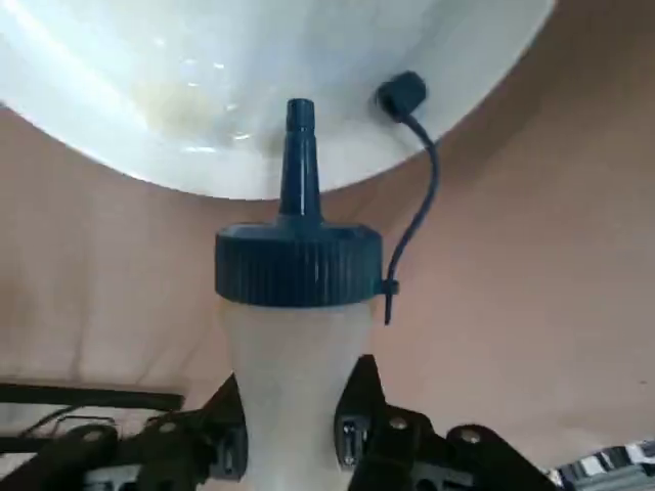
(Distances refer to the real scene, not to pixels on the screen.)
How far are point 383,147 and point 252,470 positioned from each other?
0.384 feet

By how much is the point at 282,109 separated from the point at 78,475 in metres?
0.127

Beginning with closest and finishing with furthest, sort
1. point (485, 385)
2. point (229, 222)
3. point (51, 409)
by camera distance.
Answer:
point (229, 222), point (51, 409), point (485, 385)

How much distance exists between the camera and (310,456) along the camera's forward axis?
107mm

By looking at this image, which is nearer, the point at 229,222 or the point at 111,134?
the point at 111,134

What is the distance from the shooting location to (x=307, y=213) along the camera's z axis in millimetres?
113

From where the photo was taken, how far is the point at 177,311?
0.250 m

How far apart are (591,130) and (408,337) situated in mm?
184

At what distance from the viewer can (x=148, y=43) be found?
13.0 centimetres

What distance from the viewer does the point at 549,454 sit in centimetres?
67.5

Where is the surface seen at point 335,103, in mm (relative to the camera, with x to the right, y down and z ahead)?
(2, -55, 150)

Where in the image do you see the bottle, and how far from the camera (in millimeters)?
(292, 384), 102 millimeters

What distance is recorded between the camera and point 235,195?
0.517ft

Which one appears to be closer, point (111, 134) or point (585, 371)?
point (111, 134)

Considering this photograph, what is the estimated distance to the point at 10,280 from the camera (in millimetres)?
214

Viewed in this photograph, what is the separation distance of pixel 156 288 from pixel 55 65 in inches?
5.28

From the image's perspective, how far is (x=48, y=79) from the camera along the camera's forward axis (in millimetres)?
127

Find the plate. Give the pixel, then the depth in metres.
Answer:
(257, 72), 0.141 metres

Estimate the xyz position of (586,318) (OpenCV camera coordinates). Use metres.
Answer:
(0.204, 0.055, 0.313)
